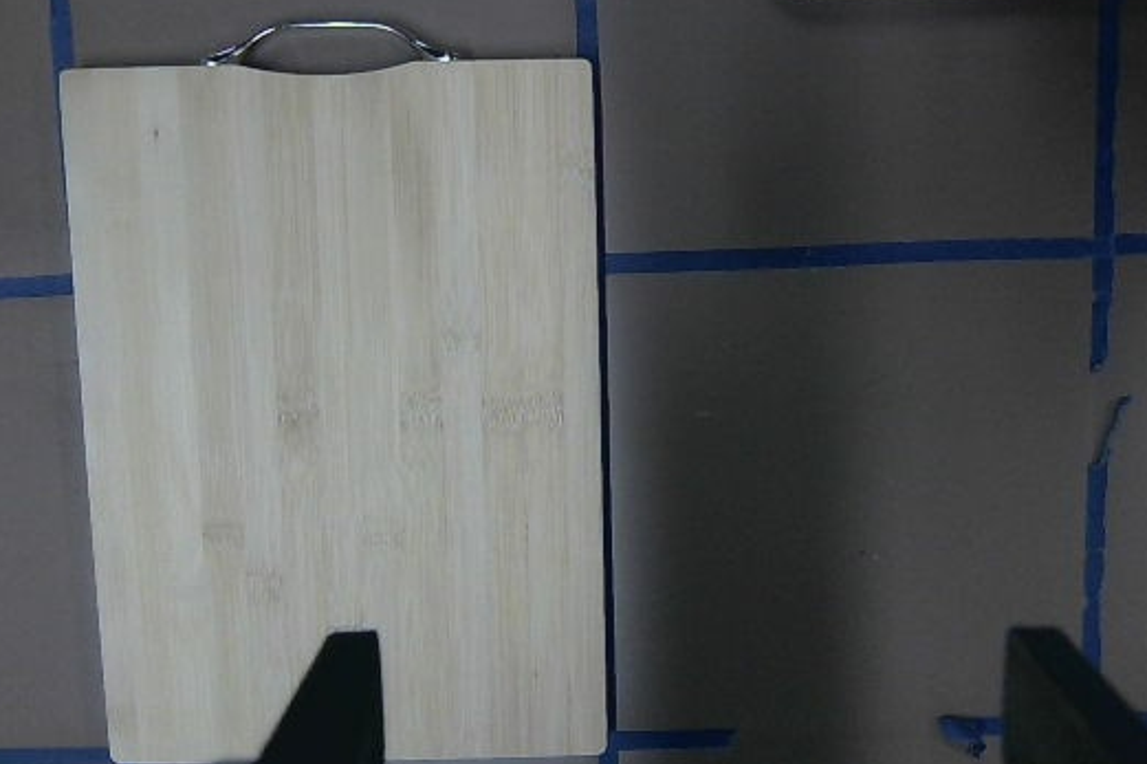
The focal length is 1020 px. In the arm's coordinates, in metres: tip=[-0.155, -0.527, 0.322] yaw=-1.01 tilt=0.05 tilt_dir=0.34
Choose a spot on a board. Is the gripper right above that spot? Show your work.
Board: pixel (337, 274)
Where the gripper would land: (629, 366)
Offset right in the picture ≈ -0.133 m
Offset up in the picture ≈ 0.047 m
Picture right, in the arm's axes = (cos(yaw), sin(yaw)) = (cos(-1.01), sin(-1.01)) = (0.532, -0.847)
Picture up, in the arm's axes = (-sin(yaw), cos(yaw)) = (0.847, 0.532)
Move = offset right · picture right + offset up · picture up = -0.133 · (0.532, -0.847) + 0.047 · (0.847, 0.532) = (-0.031, 0.138) m
Target = tip + move = (-0.155, -0.527) + (-0.031, 0.138) = (-0.186, -0.389) m
Length of the move = √((-0.031)² + 0.138²) = 0.141 m
Lined up (within 0.02 m)? 0.141 ≥ 0.02, so no
